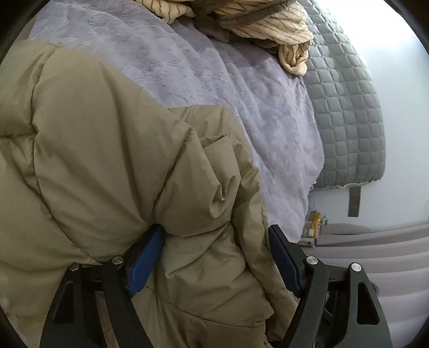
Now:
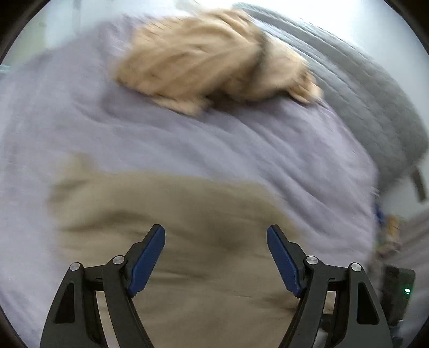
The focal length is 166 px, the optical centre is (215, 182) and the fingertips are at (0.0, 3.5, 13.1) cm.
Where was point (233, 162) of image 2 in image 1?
[190, 86]
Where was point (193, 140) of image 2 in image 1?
[156, 46]
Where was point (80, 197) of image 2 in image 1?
out of view
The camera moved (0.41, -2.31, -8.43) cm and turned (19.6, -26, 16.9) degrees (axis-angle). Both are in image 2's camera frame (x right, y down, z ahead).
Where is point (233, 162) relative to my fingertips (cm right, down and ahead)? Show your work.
In image 1: (190, 86)
Lens distortion: too large to triangulate
Depth ~ 33.4 cm
Right of the camera = (x - centre x) * depth / focal length = (233 - 215) * 33.4 / 166 = 3.6 cm
Down from the camera = (y - centre y) * depth / focal length = (162 - 182) * 33.4 / 166 = -4.0 cm
Offset = (right, down, depth) - fingertips = (3.6, -4.0, 33.4) - (0.0, 3.5, 13.1) = (3.6, -7.5, 20.3) cm
Between the fingers? no
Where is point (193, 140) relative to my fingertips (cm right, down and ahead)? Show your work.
In image 1: (156, 46)
Lens distortion: too large to triangulate
Depth ~ 34.4 cm
Right of the camera = (x - centre x) * depth / focal length = (193 - 215) * 34.4 / 166 = -4.6 cm
Down from the camera = (y - centre y) * depth / focal length = (140 - 182) * 34.4 / 166 = -8.7 cm
Offset = (right, down, depth) - fingertips = (-4.6, -8.7, 34.4) - (0.0, 3.5, 13.1) = (-4.6, -12.2, 21.3) cm
Between the fingers? no
